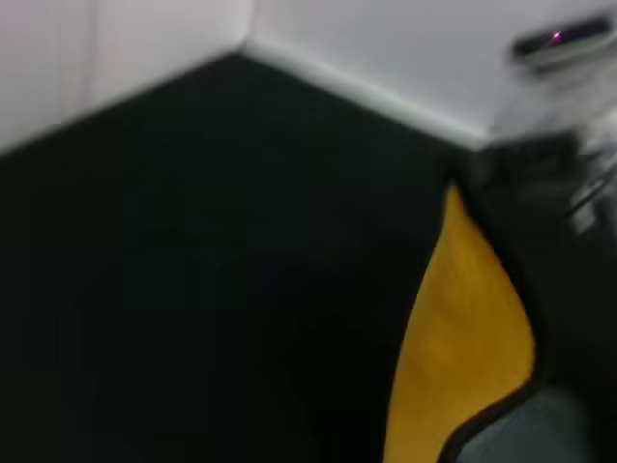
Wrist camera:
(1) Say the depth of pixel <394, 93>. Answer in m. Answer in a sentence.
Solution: I'd estimate 0.980 m.
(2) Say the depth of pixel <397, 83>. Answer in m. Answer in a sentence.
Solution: I'd estimate 0.967 m.
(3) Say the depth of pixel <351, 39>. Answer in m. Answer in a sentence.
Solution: I'd estimate 0.941 m.
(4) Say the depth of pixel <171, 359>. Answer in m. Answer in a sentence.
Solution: I'd estimate 0.445 m.
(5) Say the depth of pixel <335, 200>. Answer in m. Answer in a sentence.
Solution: I'd estimate 0.719 m.
